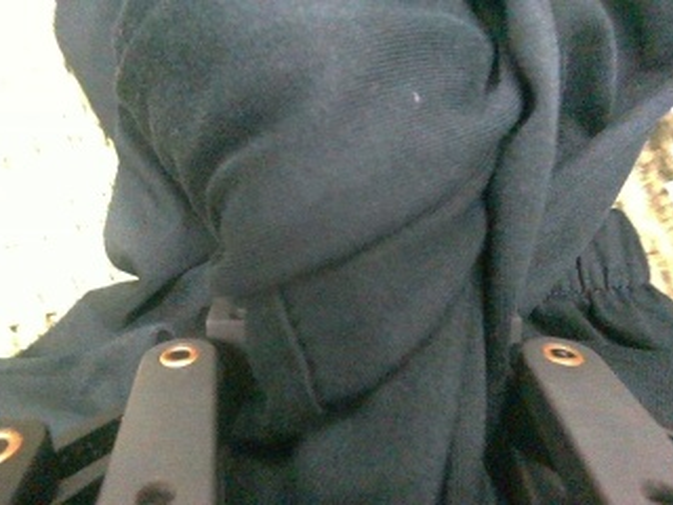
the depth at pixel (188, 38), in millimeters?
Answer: 68 mm
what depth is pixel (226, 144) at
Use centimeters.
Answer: 6.9 cm
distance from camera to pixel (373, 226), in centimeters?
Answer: 6.8 cm
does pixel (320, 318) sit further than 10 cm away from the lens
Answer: no
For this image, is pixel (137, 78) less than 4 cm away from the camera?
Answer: no
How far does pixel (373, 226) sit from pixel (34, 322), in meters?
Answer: 0.107 m
